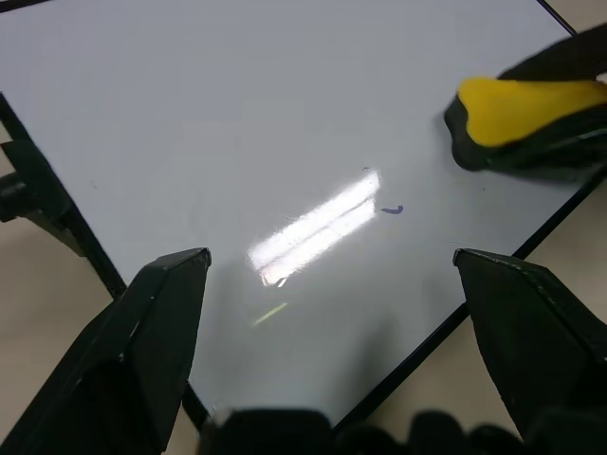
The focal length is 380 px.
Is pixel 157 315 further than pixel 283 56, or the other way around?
pixel 283 56

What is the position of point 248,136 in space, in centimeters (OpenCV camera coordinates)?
(-2.2, -3.7, 15.0)

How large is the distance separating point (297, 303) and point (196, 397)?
1.67 inches

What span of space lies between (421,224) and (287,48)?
100mm

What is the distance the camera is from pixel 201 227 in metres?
0.133

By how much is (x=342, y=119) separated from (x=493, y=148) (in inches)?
2.47

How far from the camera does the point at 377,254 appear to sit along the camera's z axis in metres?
0.142

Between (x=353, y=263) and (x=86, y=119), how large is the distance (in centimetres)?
11.5

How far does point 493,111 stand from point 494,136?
0.040 ft

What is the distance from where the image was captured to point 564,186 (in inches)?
6.82

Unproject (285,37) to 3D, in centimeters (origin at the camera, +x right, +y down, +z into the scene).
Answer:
(-0.8, -9.0, 17.4)

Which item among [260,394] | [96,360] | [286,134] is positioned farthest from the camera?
[286,134]

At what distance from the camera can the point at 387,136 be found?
0.165 metres

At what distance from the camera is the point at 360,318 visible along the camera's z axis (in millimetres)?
130

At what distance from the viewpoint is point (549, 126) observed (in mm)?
144

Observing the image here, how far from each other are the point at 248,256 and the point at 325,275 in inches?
1.11

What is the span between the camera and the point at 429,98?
7.06 inches

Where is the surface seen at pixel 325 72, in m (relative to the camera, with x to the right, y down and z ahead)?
(0.010, -0.072, 0.171)

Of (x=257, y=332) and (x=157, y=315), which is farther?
(x=257, y=332)

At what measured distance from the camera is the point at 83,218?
0.129 meters

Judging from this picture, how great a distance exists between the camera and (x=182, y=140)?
144 mm

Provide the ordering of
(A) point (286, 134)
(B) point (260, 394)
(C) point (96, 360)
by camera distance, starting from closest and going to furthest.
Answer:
(C) point (96, 360) < (B) point (260, 394) < (A) point (286, 134)
